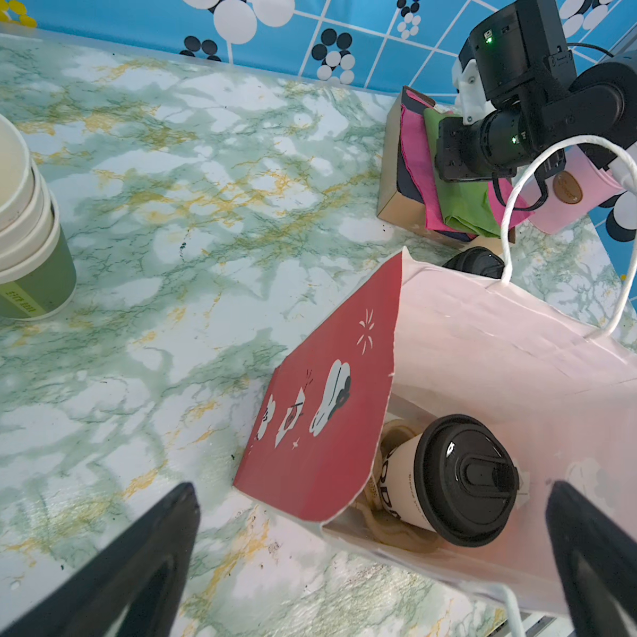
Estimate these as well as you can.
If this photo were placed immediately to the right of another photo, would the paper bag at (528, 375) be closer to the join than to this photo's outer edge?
no
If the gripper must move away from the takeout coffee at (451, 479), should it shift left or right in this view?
left
